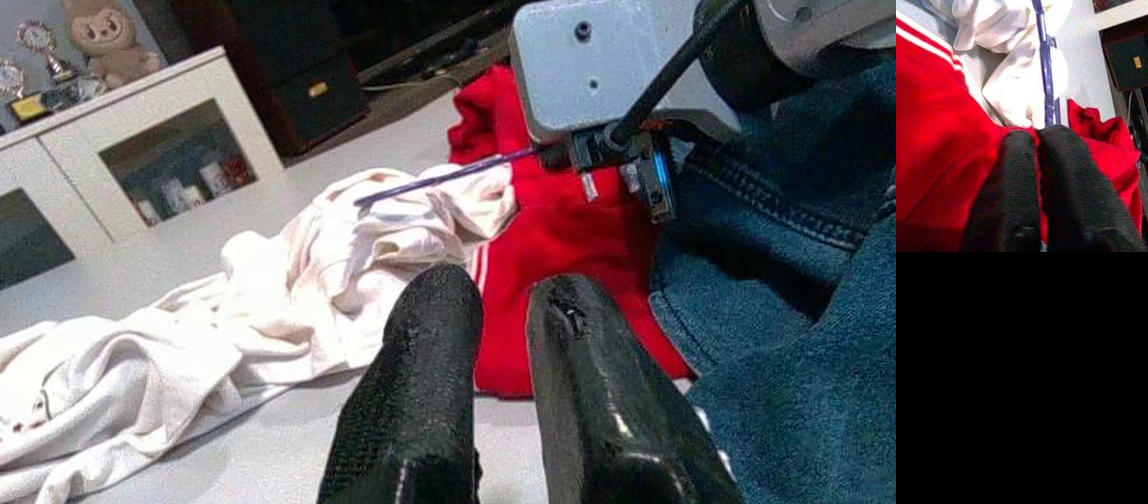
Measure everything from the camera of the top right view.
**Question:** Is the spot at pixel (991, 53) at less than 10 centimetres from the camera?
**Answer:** no

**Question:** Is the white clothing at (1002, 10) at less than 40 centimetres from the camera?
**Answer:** yes

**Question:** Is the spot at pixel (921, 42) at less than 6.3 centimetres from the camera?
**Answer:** no

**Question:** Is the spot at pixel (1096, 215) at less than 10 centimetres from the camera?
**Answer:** yes

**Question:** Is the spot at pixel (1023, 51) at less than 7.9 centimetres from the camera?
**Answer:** no

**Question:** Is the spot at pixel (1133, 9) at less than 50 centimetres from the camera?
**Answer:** no

